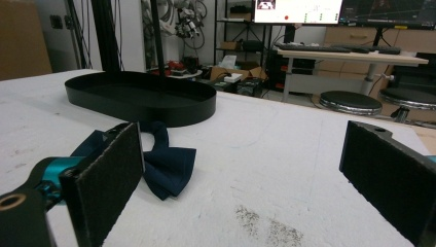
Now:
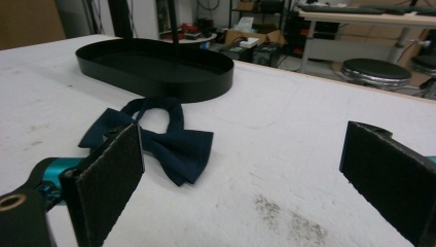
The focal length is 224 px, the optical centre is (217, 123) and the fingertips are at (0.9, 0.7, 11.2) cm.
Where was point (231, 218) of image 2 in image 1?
[213, 227]
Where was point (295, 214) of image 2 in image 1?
[273, 221]
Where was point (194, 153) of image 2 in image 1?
[178, 169]
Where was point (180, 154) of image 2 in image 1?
[165, 170]
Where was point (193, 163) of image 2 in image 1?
[177, 177]
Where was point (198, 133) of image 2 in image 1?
[182, 149]
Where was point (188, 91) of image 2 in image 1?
[173, 116]
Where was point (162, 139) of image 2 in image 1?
[148, 156]
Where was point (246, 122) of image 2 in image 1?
[227, 143]
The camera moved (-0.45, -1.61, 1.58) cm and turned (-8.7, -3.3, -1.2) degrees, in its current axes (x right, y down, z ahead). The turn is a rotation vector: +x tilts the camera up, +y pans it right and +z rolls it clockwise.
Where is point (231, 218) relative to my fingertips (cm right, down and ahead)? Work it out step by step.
Match in image 1: (213, 227)
Lens distortion: small
With the camera's turn undone = (213, 227) rotated by (8.7, 3.3, 1.2) degrees = (224, 188)
Shift in y = 188 - 218 = -30 px
Pixels from centre = 188 - 123 = 65 px
Depth = (focal length * move down - pixels from centre * move ahead) / shift = (224 * (-1.61) - 65 * 1.58) / (-30) = (-360.64 - 102.7) / (-30) = -463.34 / (-30) = 15.4 cm
Right of the camera = (x - centre x) * depth / focal length = (231 - 217) * 15.4 / 224 = 1.0 cm
Down from the camera = (y - centre y) * depth / focal length = (218 - 123) * 15.4 / 224 = 6.5 cm
Offset = (right, down, depth) - fingertips = (1.0, 6.5, 15.4) - (0.9, 0.7, 11.2) = (0.1, 5.8, 4.2) cm
Between the fingers? no
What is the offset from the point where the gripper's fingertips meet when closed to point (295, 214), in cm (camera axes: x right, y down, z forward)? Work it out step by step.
Match in image 1: (273, 221)
Lens distortion: small
With the camera's turn undone = (273, 221) rotated by (8.7, 3.3, 1.2) degrees = (282, 185)
Shift in y = 185 - 214 = -29 px
Pixels from centre = 185 - 123 = 62 px
Depth = (focal length * move down - pixels from centre * move ahead) / shift = (224 * (-1.61) - 62 * 1.58) / (-29) = (-360.64 - 97.96) / (-29) = -458.6 / (-29) = 15.8 cm
Right of the camera = (x - centre x) * depth / focal length = (295 - 217) * 15.8 / 224 = 5.5 cm
Down from the camera = (y - centre y) * depth / focal length = (214 - 123) * 15.8 / 224 = 6.4 cm
Offset = (right, down, depth) - fingertips = (5.5, 6.4, 15.8) - (0.9, 0.7, 11.2) = (4.6, 5.7, 4.6) cm
Between the fingers? no
